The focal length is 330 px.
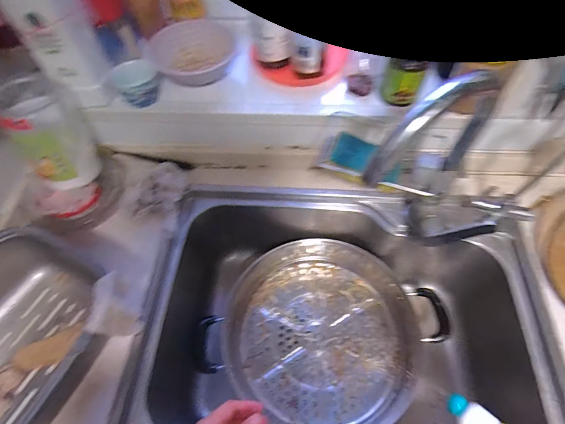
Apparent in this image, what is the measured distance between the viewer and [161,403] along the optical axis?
64.1cm

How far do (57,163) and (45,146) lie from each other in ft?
0.105

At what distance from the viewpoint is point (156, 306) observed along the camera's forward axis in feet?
1.707

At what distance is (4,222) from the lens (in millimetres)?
572

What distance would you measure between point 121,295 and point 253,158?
343mm

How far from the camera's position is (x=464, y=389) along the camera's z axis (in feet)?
1.959

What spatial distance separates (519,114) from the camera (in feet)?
1.734

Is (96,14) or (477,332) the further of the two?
(477,332)

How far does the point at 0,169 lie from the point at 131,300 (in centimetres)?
34.1

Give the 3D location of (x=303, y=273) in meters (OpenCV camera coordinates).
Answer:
(0.048, 0.143, 0.761)

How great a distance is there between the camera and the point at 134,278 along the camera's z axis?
54.5 centimetres

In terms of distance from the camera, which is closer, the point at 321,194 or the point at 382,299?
the point at 321,194

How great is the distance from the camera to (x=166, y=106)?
587 millimetres

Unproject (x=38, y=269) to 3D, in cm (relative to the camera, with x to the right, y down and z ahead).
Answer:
(-40.2, 9.5, 53.4)

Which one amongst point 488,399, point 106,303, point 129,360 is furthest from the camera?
point 488,399

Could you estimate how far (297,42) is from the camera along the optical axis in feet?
1.806

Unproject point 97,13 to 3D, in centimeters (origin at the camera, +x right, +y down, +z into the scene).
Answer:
(-30.0, -32.1, 52.6)

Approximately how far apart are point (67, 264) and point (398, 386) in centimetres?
63.7

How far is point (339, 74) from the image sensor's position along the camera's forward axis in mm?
585

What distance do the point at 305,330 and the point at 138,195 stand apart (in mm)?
434

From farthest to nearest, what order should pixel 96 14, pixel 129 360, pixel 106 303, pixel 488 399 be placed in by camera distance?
pixel 488 399 > pixel 96 14 > pixel 129 360 > pixel 106 303

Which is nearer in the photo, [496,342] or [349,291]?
[496,342]

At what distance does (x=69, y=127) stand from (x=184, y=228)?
25.8 centimetres
